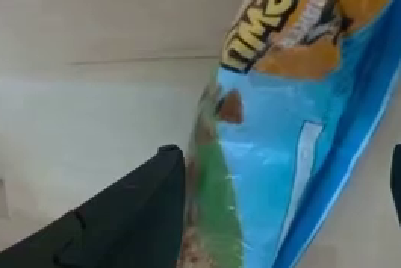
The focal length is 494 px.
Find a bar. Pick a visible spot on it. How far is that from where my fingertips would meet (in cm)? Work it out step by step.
Where the fingertips would meet: at (299, 172), depth ≈ 10.9 cm
Bar: at (301, 91), depth ≈ 10.6 cm
Forward = object depth - fingertip depth = 10.6 - 10.9 = -0.3 cm
Right of the fingertips ≈ 0.0 cm
Down from the fingertips ≈ -1.8 cm
Straight-line distance = √(forward² + right² + down²) = √((-0.3)² + 0.0² + (-1.8)²) = 1.8 cm
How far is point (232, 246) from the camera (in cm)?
11.2
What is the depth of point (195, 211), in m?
0.113
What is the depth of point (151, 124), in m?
0.134
